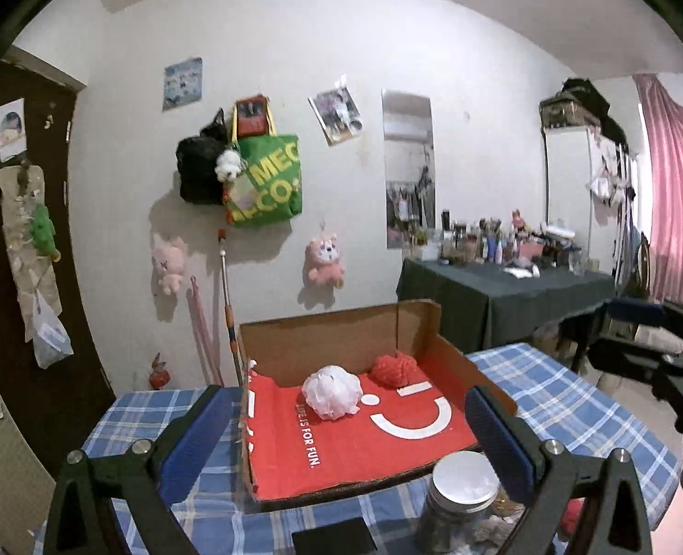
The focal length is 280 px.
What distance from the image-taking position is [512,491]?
0.055m

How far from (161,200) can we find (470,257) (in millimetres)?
1550

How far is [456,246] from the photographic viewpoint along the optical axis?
4.325 feet

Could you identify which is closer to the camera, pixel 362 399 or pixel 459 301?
pixel 362 399

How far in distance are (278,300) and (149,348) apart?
790 millimetres

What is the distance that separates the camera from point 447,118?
4.475ft

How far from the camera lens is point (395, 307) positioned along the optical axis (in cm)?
50.4

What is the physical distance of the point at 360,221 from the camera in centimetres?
138.7

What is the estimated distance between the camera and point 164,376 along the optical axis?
1227 millimetres

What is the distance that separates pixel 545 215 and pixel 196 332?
2.409 metres

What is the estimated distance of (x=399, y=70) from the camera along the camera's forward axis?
1.237m

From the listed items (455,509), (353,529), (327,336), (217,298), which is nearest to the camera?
(455,509)

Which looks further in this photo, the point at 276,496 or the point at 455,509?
the point at 276,496

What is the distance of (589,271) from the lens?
1166mm

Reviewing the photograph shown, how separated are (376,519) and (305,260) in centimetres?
121.1

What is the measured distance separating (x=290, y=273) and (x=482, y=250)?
102.7cm

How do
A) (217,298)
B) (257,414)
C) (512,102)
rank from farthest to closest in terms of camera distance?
(512,102) > (217,298) > (257,414)

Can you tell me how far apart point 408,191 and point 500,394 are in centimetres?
124.9

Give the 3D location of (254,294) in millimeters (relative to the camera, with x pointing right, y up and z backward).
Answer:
(-425, -80, -1343)

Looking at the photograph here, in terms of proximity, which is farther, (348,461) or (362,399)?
(362,399)

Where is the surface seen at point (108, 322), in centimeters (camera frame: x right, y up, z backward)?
(-129.0, -21.0, -116.1)

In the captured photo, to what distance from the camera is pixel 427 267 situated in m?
1.271

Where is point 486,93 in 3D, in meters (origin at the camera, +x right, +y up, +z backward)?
(0.915, 1.226, -1.374)
